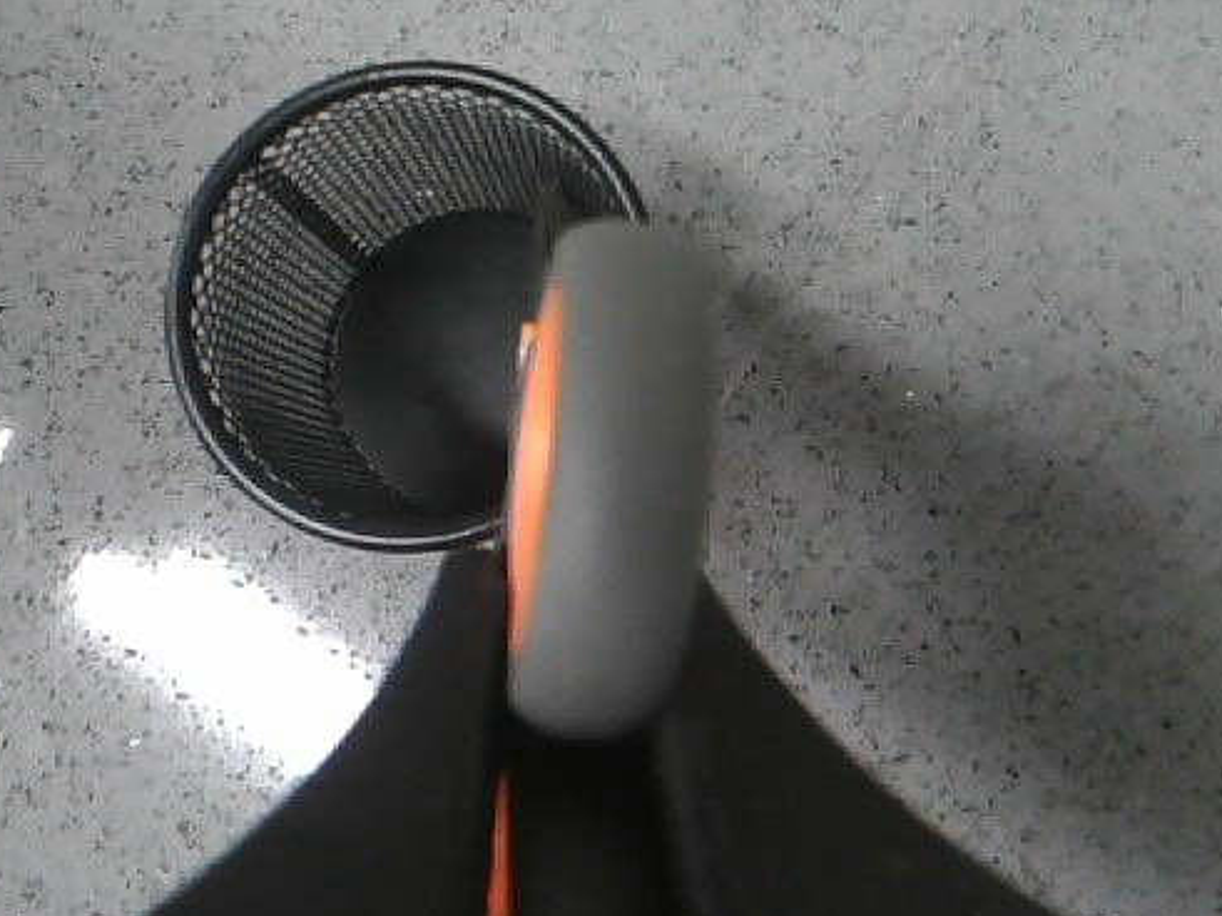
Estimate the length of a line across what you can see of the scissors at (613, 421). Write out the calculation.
Physical size: about 3.5 cm
Edges: (597, 737), (624, 220)
Size in pixels = sqrt((624 - 597)^2 + (737 - 220)^2) = 518 px
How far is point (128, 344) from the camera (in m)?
0.314
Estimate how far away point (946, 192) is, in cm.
31.0
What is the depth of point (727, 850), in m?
0.067
